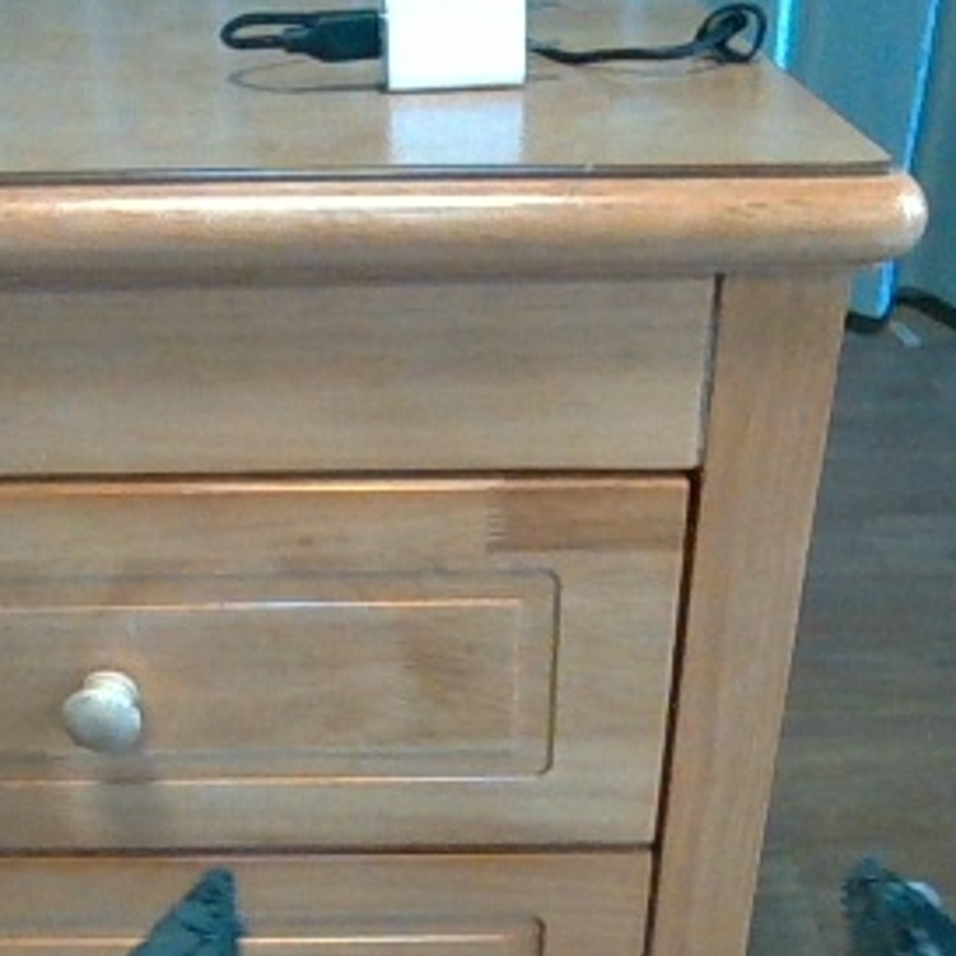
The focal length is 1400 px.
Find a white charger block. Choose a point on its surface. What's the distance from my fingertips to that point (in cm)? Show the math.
Where the fingertips would meet: pixel (518, 904), depth ~ 10.0 cm
White charger block: pixel (456, 22), depth ~ 45.5 cm
Ahead = object depth - fingertip depth = 45.5 - 10.0 = 35.5 cm
Right of the fingertips ~ 0.8 cm
Down from the fingertips ~ -20.9 cm
Distance = sqrt(ahead**2 + right**2 + down**2) = sqrt(35.5**2 + 0.8**2 + (-20.9)**2) = 41.2 cm
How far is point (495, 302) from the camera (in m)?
0.391
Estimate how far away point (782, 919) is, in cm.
82.6
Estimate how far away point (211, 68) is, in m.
0.502
